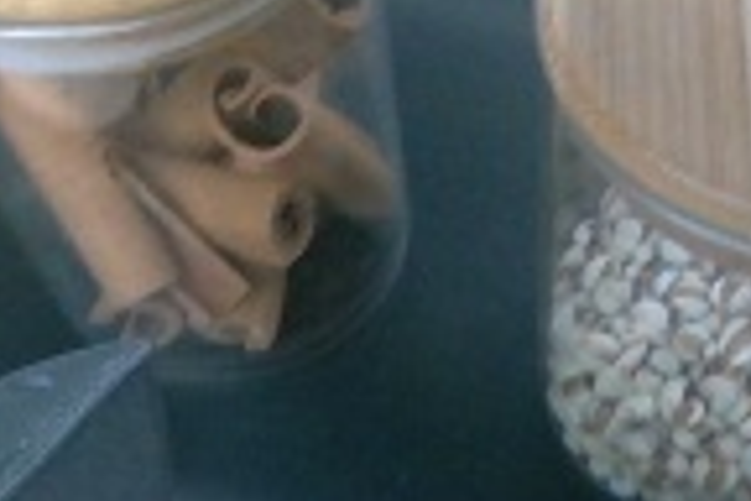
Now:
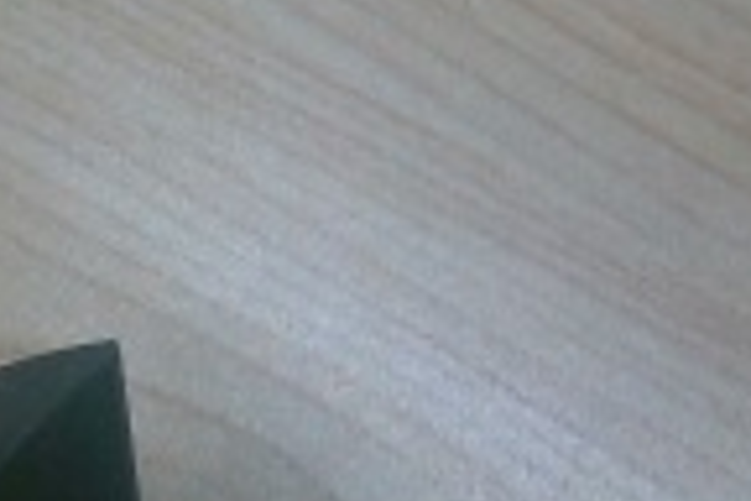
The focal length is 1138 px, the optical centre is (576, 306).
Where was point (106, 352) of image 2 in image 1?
on the gripper
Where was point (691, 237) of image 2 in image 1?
out of view
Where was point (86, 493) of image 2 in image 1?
on the gripper
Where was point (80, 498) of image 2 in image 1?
on the gripper
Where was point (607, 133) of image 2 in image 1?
out of view
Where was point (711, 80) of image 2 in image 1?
out of view
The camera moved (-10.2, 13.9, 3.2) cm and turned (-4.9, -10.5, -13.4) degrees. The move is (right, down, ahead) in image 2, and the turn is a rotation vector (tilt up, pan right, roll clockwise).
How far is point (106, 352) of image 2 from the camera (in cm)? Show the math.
In image 1: it moves with the camera, so can't triangulate
Depth ≈ 7.9 cm
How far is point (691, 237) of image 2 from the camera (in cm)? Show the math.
In image 1: out of view, so can't triangulate
Depth ≈ 11.2 cm
